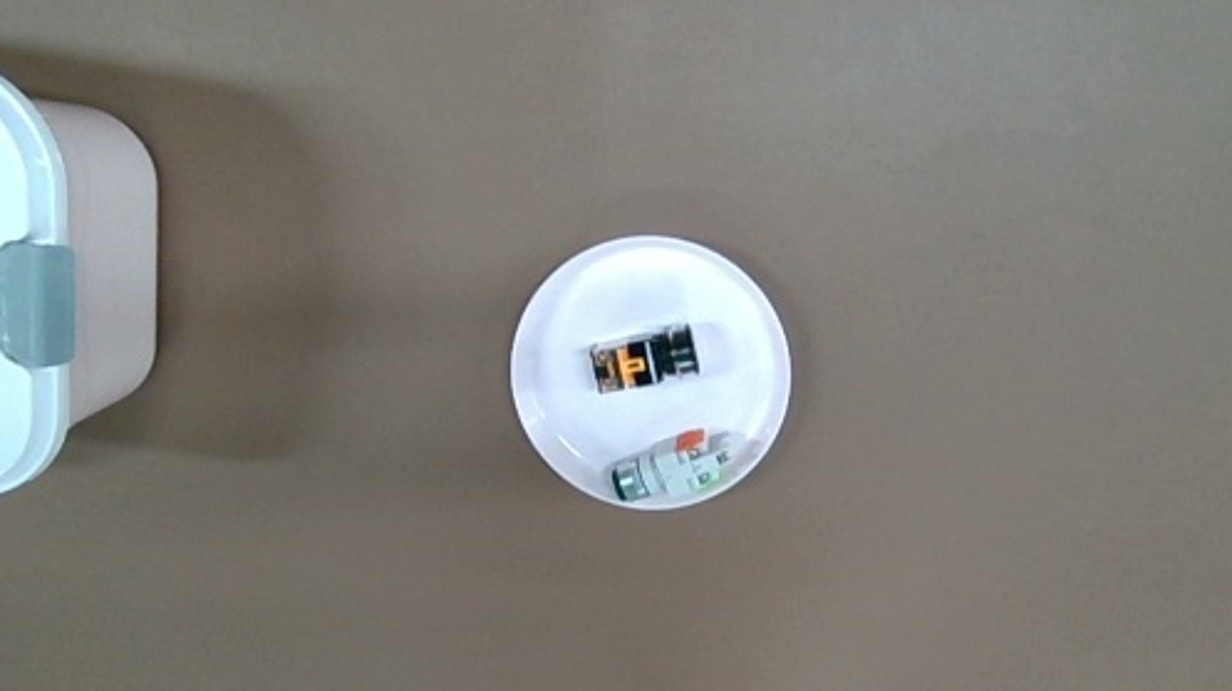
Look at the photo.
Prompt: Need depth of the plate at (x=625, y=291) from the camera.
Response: Around 62.8cm

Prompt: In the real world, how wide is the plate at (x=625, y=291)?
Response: Around 18.4cm

